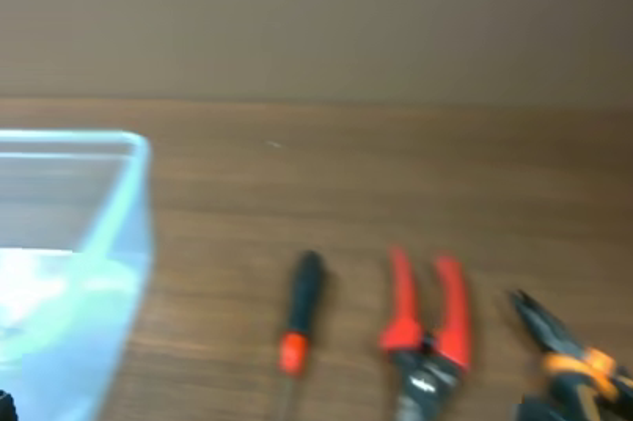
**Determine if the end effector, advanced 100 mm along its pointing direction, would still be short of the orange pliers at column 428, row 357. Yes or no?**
yes

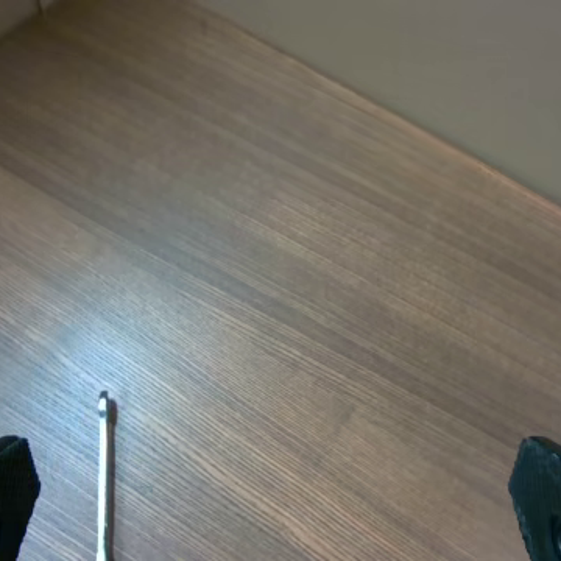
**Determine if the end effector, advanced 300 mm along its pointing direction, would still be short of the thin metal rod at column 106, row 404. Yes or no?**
no

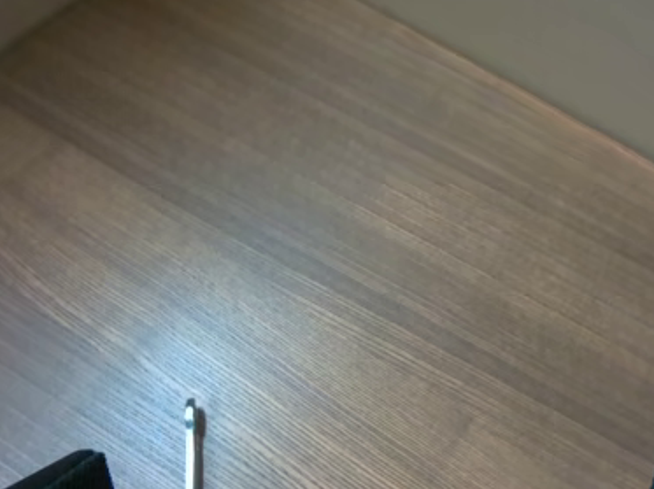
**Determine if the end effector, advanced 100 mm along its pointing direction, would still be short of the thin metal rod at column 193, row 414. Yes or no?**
yes

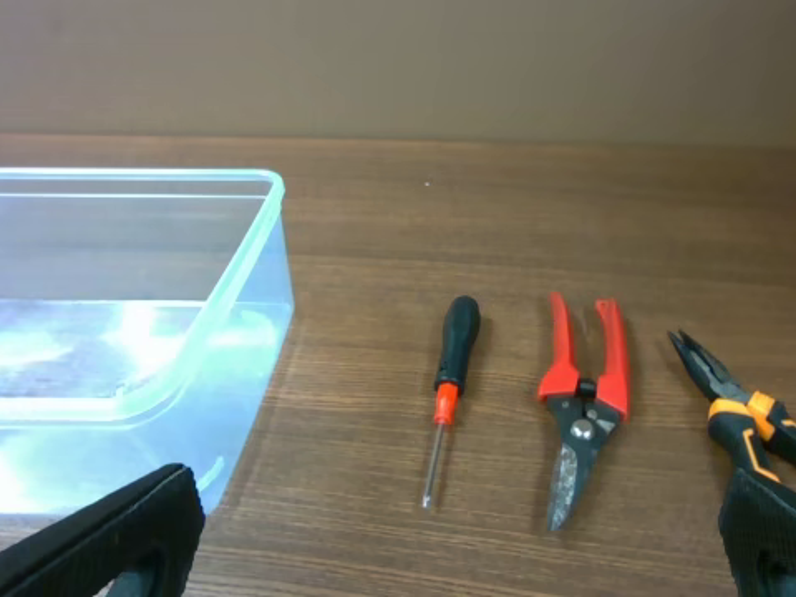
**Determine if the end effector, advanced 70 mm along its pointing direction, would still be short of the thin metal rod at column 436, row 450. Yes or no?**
yes

